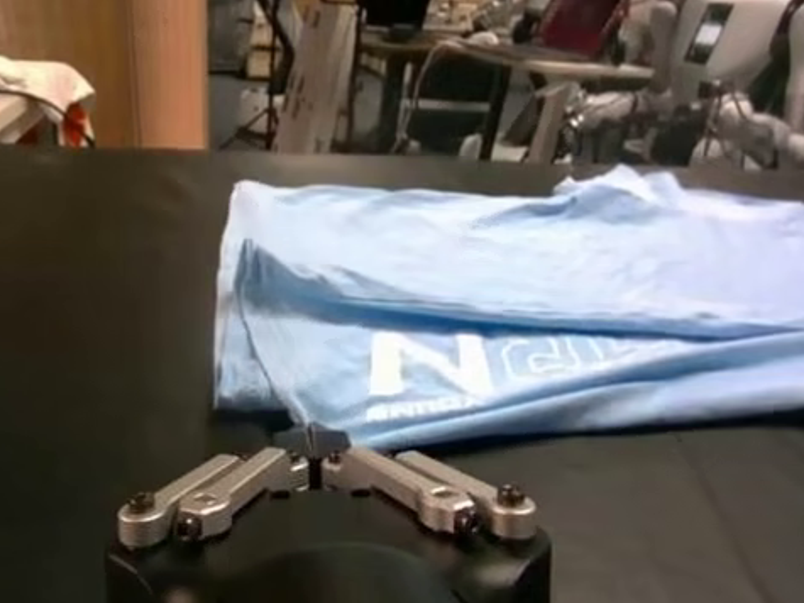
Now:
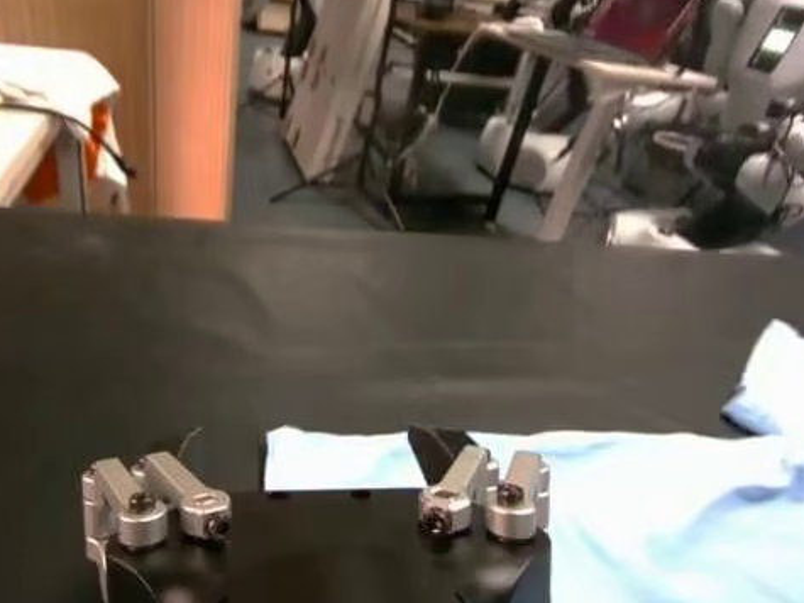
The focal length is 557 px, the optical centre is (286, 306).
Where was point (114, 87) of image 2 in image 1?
[89, 90]
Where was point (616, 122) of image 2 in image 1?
[573, 121]
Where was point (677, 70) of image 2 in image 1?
[616, 64]
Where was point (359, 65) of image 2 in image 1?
[333, 87]
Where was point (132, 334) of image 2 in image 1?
[72, 204]
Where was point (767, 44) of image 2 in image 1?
[699, 39]
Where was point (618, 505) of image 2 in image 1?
[448, 282]
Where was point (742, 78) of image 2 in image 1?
[681, 71]
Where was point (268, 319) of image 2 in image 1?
[186, 196]
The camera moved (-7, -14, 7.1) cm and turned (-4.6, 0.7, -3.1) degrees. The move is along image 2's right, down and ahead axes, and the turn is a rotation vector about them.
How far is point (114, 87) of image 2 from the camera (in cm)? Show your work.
In image 1: (89, 90)
Lens distortion: small
Corrected for the turn = (89, 90) rotated by (4.6, -0.7, 3.1) degrees = (88, 25)
Shift in y = 25 − 87 = -62 px
Pixels from centre = 25 − 306 = -281 px
Depth = (focal length × move down − pixels from centre × move ahead) / shift = (557 × (-14) − (-281) × 7.1) / (-62) = (-7798 − (-1995.1)) / (-62) = -5802.9 / (-62) = 93.6 cm
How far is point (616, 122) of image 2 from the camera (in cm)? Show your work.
In image 1: (573, 121)
Lens distortion: small
Corrected for the turn = (573, 121) rotated by (4.6, -0.7, 3.1) degrees = (584, 88)
Shift in y = 88 − 122 = -34 px
Pixels from centre = 88 − 306 = -218 px
Depth = (focal length × move down − pixels from centre × move ahead) / shift = (557 × (-14) − (-218) × 7.1) / (-34) = (-7798 − (-1547.8)) / (-34) = -6250.2 / (-34) = 183.8 cm
